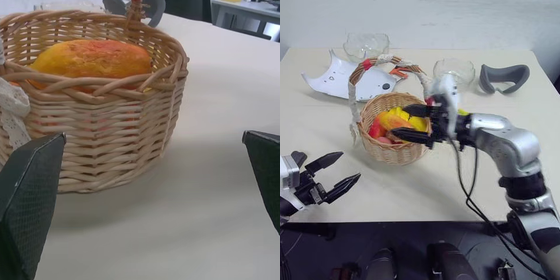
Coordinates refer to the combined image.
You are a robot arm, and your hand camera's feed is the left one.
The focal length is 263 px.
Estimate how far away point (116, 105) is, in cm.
17.3
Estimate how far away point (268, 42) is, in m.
0.691
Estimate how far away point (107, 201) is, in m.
0.211
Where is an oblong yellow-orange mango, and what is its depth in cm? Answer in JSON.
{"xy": [91, 60], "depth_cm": 23.3}
